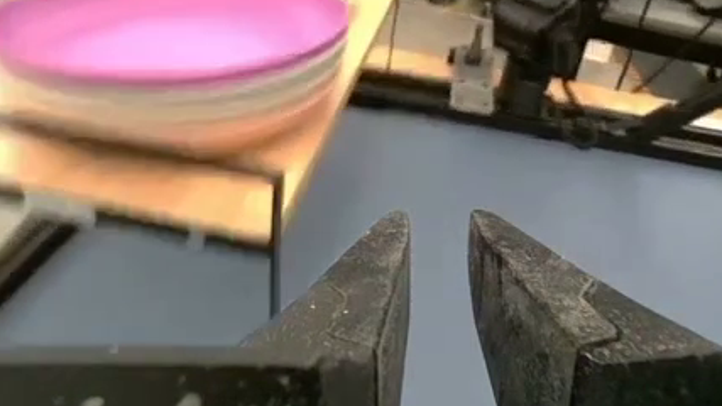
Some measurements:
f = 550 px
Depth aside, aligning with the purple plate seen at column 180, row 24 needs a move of 0.15 m left and 0.01 m up.
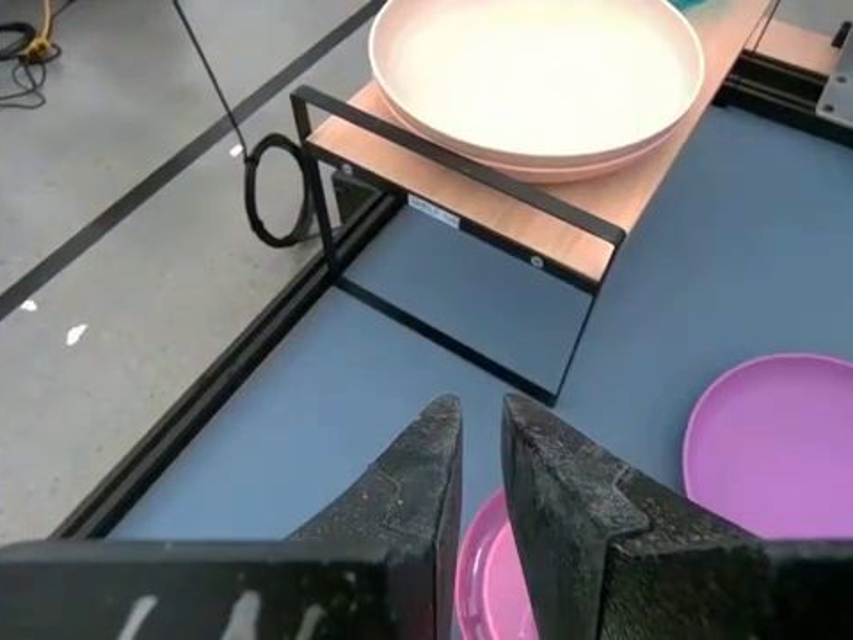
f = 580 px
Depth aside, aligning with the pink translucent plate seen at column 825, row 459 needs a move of 0.25 m right and 0.16 m down.
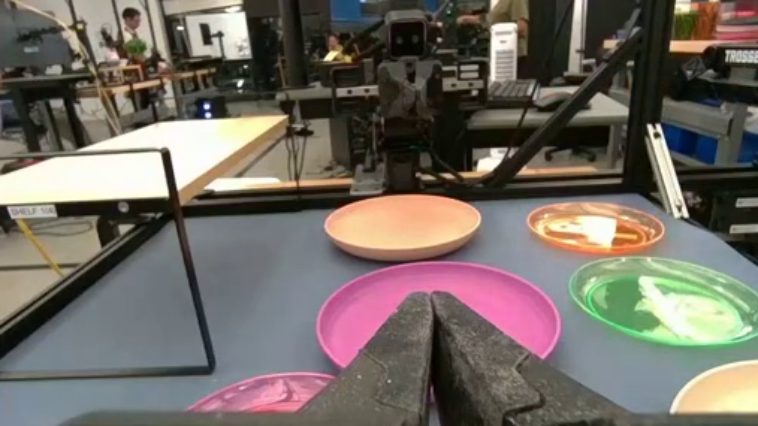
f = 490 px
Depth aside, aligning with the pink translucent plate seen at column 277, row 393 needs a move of 0.09 m left and 0.17 m down.
